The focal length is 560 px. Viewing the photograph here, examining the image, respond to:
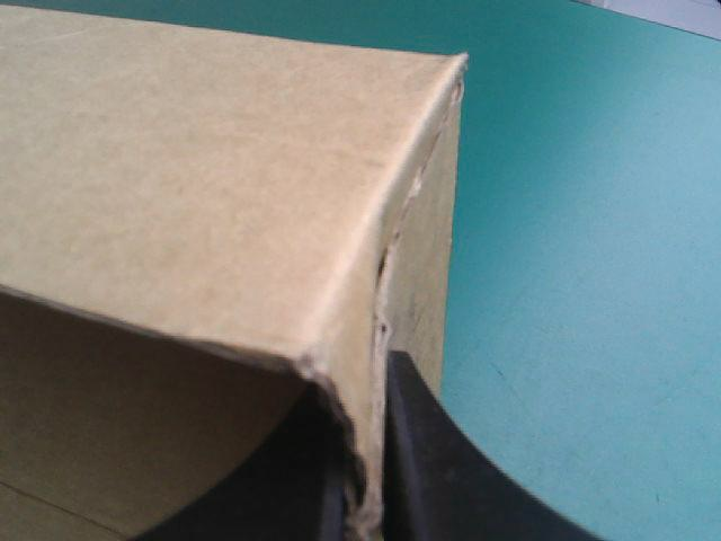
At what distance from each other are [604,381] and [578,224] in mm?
100

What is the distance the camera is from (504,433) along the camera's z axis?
0.852ft

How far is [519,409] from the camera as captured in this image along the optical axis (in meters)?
0.266

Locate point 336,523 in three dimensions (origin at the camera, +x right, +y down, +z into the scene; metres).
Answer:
(-0.003, 0.031, 0.063)

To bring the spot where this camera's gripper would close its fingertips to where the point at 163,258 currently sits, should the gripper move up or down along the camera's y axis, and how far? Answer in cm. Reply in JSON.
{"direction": "up", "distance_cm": 3.0}

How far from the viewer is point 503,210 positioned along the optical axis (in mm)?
344

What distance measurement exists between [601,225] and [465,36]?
21.4 cm

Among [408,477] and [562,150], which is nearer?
[408,477]

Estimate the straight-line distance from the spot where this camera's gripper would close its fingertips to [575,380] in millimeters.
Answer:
186

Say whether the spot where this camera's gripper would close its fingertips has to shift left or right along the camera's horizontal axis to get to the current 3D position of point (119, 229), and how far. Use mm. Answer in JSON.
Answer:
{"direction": "left", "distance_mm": 45}

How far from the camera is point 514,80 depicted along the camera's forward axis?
0.423 m

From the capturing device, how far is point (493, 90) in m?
0.416

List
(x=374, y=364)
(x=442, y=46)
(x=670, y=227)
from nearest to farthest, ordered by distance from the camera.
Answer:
(x=374, y=364) < (x=670, y=227) < (x=442, y=46)

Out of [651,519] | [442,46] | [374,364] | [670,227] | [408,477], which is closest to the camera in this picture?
[408,477]

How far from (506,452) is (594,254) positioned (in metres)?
0.129

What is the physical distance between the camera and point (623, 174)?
1.168 ft

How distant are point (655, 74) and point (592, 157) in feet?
0.350

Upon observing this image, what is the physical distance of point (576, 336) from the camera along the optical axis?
288 millimetres

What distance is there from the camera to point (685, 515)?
233 mm

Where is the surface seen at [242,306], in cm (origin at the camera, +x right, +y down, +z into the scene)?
(-1.8, 1.0, 8.7)

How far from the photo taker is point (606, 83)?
41.3 cm

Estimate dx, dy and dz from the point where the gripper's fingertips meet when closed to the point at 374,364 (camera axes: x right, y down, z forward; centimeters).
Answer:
(0.1, -1.0, -2.1)

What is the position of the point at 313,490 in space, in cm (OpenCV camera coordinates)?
(-0.6, 3.0, 6.9)

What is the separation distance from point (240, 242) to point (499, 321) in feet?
0.730

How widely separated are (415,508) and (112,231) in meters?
0.071

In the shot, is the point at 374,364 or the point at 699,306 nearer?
the point at 374,364
